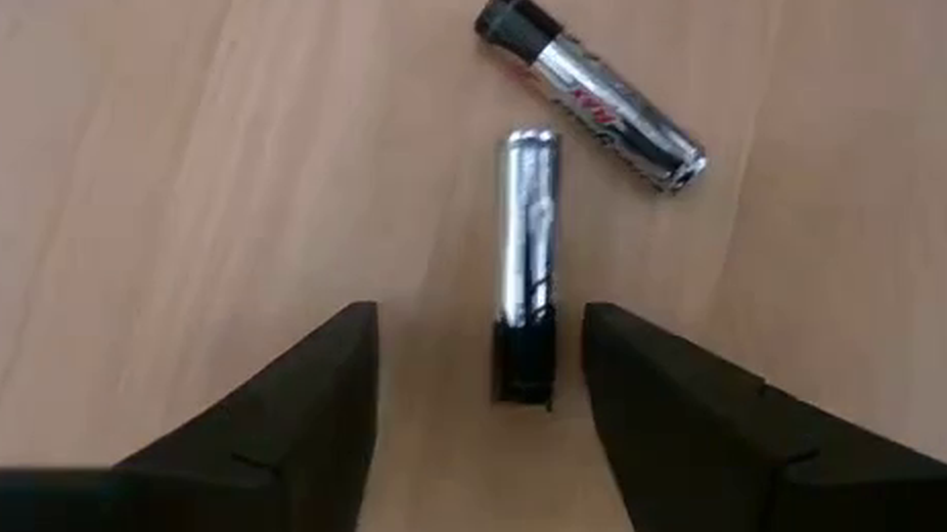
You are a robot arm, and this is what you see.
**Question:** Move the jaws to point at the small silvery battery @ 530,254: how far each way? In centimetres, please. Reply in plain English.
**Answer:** Move 0.5 cm to the right and 1.5 cm up to align with the small silvery battery @ 530,254.

